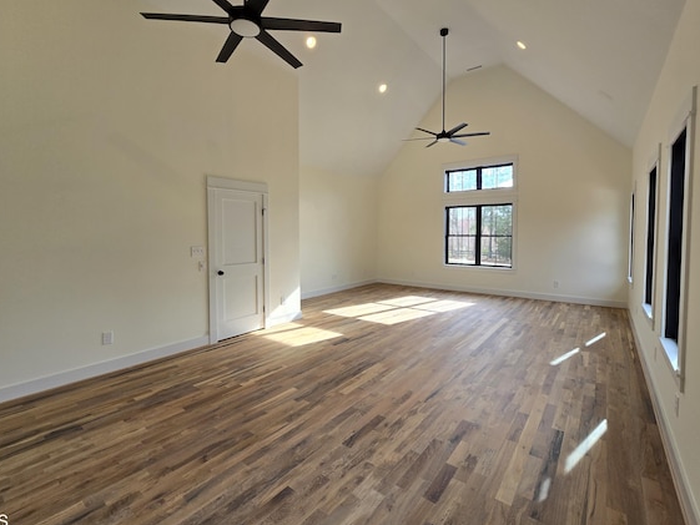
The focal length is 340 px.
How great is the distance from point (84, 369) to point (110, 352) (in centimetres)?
25

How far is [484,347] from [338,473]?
2773 mm

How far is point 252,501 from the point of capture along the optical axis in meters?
1.92

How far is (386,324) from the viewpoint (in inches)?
211

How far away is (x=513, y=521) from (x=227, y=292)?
398 centimetres

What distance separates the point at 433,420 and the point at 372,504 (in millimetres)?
954

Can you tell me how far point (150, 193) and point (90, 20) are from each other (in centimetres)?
170

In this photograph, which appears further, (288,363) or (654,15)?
(288,363)

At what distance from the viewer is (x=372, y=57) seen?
5778mm

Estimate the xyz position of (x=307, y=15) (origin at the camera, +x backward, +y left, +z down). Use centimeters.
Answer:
(-448, 56, -335)

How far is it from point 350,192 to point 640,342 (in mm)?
6430

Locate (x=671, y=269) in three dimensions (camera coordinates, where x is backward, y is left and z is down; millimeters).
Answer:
(-2514, -2470, 54)

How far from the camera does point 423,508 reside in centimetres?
183

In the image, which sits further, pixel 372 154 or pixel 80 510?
pixel 372 154

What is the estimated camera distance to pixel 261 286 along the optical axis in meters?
5.14

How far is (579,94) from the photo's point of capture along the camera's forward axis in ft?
16.6

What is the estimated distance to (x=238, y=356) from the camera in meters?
4.13

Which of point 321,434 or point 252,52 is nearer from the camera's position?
point 321,434

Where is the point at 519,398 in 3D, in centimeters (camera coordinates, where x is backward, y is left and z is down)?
(-297, -149, 118)

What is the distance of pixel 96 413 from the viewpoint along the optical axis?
9.48 ft

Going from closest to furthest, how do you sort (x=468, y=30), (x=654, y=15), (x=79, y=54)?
(x=654, y=15), (x=79, y=54), (x=468, y=30)

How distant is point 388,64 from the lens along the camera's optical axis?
6.11 m

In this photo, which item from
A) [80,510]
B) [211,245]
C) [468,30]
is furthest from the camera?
[468,30]
